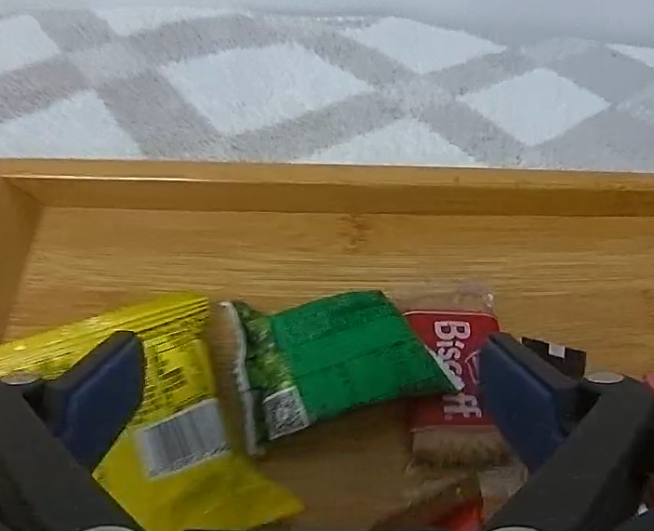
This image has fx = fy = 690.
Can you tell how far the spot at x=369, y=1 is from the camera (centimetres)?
I'd estimate 45.4 cm.

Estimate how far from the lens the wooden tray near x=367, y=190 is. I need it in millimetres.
Approximately 268 mm.

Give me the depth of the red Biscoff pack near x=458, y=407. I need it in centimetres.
Its depth is about 21.2 cm.

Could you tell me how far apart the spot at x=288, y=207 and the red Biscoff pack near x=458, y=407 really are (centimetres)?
I'd say 10.5 cm.

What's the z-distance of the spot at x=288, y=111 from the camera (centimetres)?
I'd estimate 34.7 cm.

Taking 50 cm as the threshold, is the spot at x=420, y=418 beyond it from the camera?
No

